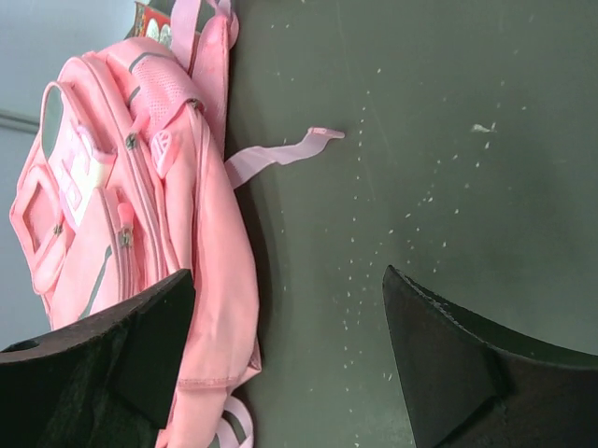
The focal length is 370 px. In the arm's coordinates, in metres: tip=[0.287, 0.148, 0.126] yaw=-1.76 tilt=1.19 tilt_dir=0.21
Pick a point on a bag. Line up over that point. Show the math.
Bag: at (125, 203)
Spot straight below the gripper: (417, 279)
Gap right in the picture ~ -0.232 m
Gap up in the picture ~ 0.071 m
Picture right, in the arm's axes = (cos(yaw), sin(yaw)) = (cos(-1.76), sin(-1.76)) = (-0.188, -0.982)
Picture up, in the arm's axes = (-sin(yaw), cos(yaw)) = (0.982, -0.188)
Move = gap right * picture right + gap up * picture up = -0.232 * (-0.188, -0.982) + 0.071 * (0.982, -0.188) = (0.113, 0.214) m
New position = tip + move = (0.287, 0.148) + (0.113, 0.214) = (0.400, 0.362) m
Length of the move = sqrt(0.113**2 + 0.214**2) = 0.242 m
Already lined up (within 0.02 m)? 0.242 >= 0.02, so no
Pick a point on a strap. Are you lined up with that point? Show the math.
Strap: at (249, 161)
Spot straight below the gripper: (417, 279)
Gap right in the picture ~ -0.143 m
Gap up in the picture ~ 0.107 m
Picture right, in the arm's axes = (cos(yaw), sin(yaw)) = (cos(-1.76), sin(-1.76)) = (-0.188, -0.982)
Picture up, in the arm's axes = (-sin(yaw), cos(yaw)) = (0.982, -0.188)
Move = gap right * picture right + gap up * picture up = -0.143 * (-0.188, -0.982) + 0.107 * (0.982, -0.188) = (0.132, 0.120) m
New position = tip + move = (0.287, 0.148) + (0.132, 0.120) = (0.419, 0.268) m
Length of the move = sqrt(0.132**2 + 0.120**2) = 0.178 m
Lined up (within 0.02 m)? 0.178 >= 0.02, so no
